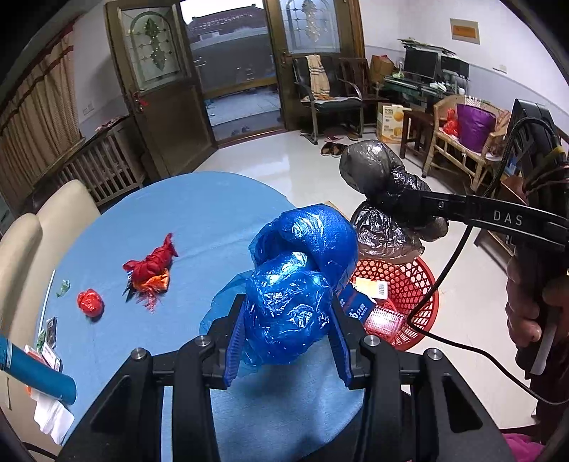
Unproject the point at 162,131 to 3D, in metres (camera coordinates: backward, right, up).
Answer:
(-1.537, -1.082, 1.003)

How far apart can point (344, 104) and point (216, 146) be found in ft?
5.002

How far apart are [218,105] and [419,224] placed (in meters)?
2.947

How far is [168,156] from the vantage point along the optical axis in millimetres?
1712

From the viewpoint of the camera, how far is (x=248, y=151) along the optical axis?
217.3cm

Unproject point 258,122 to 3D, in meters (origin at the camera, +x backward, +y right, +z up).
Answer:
(-2.660, -0.350, 1.676)

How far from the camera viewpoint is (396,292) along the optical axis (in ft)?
1.376

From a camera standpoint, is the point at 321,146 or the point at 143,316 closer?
the point at 143,316

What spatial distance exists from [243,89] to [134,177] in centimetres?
156.3

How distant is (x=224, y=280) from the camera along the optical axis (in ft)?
1.118

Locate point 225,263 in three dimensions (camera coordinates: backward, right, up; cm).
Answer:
(-36.5, -10.0, -3.4)

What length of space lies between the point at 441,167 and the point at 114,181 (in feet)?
9.603

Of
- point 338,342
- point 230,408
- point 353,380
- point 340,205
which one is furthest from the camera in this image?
point 340,205

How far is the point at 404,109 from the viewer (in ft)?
5.348

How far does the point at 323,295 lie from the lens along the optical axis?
0.350 feet

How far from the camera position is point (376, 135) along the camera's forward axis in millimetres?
2094

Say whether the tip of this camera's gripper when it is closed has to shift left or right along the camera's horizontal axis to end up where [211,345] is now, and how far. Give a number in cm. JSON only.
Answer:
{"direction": "left", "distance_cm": 2.7}

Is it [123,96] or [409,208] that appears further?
[123,96]

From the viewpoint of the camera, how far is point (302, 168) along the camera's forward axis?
175.4cm

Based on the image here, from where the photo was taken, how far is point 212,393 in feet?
0.723

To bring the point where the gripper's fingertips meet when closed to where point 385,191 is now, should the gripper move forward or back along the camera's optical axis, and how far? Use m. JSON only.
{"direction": "forward", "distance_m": 0.030}

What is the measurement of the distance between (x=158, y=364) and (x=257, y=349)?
0.051 metres

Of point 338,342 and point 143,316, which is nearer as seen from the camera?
point 338,342

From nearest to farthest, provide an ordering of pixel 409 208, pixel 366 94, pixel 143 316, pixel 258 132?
pixel 409 208
pixel 143 316
pixel 366 94
pixel 258 132

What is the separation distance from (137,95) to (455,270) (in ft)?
8.078

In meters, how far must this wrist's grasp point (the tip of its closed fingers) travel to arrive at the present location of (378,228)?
0.091

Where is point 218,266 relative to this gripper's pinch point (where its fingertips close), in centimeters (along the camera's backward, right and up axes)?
(-23.3, -11.3, -0.5)
